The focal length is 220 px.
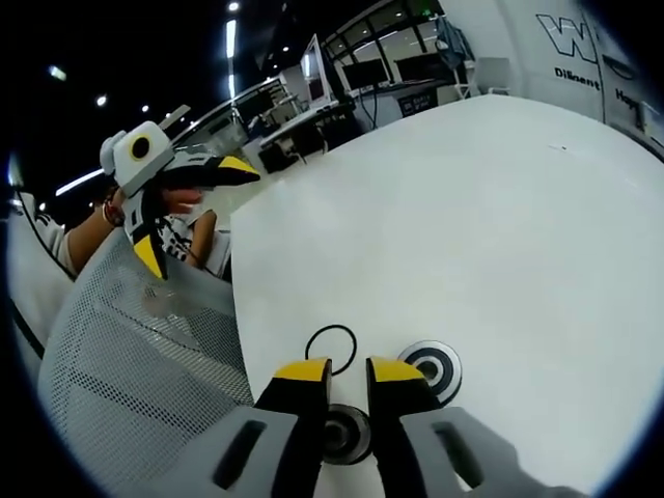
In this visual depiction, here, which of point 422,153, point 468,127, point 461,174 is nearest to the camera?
point 461,174

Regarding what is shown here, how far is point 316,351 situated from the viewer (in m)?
0.165

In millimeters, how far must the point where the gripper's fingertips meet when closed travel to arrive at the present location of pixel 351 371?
28

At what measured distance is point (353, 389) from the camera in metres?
0.132

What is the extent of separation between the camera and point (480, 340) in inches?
4.71

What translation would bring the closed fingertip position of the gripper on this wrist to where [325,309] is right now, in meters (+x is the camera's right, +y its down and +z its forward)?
(-0.018, -0.013, 0.067)

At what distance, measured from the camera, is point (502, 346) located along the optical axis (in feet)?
0.358

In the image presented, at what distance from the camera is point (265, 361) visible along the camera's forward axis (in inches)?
6.82

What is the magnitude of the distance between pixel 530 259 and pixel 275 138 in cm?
65.2

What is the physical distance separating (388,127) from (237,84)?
16.518ft

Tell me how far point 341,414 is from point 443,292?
11.6 centimetres

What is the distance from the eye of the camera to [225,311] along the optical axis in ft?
0.835

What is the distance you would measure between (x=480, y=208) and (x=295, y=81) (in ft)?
17.342

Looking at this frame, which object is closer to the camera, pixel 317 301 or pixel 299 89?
pixel 317 301

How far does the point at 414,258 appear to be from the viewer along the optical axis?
0.633ft

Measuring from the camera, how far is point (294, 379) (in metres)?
0.084

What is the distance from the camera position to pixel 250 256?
1.017 feet

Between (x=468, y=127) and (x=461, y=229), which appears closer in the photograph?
(x=461, y=229)

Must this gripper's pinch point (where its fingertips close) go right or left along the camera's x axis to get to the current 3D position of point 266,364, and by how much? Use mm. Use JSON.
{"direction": "left", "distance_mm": 71}

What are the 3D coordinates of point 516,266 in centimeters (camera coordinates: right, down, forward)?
(14.7, 0.9, 14.2)

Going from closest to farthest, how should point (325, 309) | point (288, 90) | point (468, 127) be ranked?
point (325, 309) → point (468, 127) → point (288, 90)

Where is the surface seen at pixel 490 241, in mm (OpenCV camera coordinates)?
(138, -13, 170)

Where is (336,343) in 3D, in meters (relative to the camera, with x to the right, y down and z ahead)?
(-0.004, 0.070, 0.164)

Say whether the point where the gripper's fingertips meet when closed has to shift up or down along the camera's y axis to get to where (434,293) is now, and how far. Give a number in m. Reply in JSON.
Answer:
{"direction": "up", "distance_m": 0.032}

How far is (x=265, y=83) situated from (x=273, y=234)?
5338mm

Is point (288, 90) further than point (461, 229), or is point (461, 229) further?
point (288, 90)

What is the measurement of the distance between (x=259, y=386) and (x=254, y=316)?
81mm
